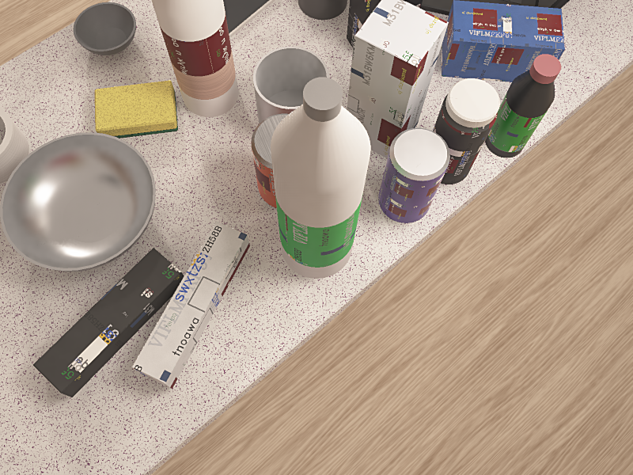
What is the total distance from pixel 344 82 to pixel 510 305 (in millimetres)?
1047

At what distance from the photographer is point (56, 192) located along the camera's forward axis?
764 mm

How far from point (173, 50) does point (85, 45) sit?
0.208 m

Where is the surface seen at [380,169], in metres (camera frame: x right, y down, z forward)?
(0.083, -0.088, 0.793)

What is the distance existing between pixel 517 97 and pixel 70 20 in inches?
69.92

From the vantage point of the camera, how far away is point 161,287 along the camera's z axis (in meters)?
0.692

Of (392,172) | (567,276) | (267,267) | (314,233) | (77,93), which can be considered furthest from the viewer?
(567,276)

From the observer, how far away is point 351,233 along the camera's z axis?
656mm

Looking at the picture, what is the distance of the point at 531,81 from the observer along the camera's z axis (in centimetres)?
68.2

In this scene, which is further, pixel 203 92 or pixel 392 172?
pixel 203 92

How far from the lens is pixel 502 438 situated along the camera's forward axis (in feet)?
5.066

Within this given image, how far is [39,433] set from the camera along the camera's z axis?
66.4 centimetres

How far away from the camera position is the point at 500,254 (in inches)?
68.25

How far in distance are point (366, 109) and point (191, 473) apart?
1123 mm

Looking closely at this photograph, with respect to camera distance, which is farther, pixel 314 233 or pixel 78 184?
pixel 78 184

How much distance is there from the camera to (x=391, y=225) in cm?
76.4

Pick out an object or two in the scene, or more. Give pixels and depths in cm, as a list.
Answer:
- box [192,305]: 68.1 cm

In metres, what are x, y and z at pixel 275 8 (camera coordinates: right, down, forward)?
(-0.059, -0.334, 0.892)
